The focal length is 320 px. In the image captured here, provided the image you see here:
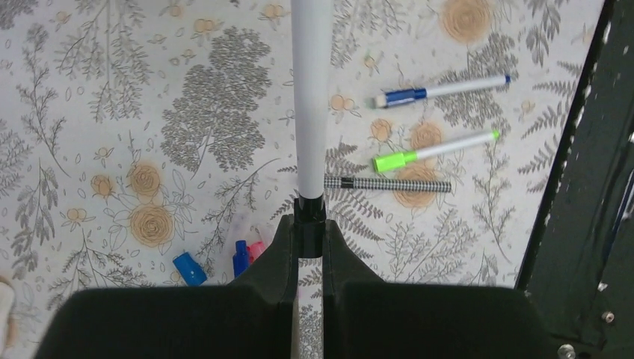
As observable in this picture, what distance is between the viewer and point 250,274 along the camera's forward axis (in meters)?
0.082

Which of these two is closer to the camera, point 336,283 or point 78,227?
point 336,283

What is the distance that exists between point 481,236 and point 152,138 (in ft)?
0.997

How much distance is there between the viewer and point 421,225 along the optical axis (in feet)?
0.938

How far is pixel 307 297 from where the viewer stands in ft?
0.963

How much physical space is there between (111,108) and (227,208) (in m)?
0.132

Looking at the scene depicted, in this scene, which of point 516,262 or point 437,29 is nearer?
point 437,29

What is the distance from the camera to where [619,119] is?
0.273 meters

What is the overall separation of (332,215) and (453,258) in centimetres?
11.6

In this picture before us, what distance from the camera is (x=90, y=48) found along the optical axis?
271 millimetres

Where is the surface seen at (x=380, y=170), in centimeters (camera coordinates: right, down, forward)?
(5.2, -1.0, 26.9)

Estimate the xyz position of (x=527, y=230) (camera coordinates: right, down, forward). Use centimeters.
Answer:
(18.7, 4.3, 28.6)

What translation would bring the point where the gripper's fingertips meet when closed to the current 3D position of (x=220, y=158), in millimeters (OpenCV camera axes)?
(-84, -40, 131)

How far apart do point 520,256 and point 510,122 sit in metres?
0.121

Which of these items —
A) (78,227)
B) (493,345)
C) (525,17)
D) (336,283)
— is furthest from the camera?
(78,227)

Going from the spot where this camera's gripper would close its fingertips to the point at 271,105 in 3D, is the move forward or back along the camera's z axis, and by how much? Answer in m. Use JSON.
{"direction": "forward", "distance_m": 0.126}

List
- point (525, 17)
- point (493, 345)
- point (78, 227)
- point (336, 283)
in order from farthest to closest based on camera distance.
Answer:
point (78, 227) > point (525, 17) > point (336, 283) > point (493, 345)

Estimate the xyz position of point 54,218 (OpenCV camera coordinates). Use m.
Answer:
(-0.239, 0.032, 0.287)

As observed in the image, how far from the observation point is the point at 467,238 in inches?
11.29

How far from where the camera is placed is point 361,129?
277mm

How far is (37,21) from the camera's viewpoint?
269mm

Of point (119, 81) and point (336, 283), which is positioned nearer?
point (336, 283)

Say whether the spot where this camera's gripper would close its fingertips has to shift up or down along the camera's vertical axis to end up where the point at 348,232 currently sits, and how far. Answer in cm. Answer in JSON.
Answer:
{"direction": "down", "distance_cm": 2.5}

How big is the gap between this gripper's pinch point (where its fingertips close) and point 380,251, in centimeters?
15.7

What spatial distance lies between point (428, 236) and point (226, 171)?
0.189 metres

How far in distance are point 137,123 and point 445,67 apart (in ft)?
0.885

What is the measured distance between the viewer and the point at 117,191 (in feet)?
0.933
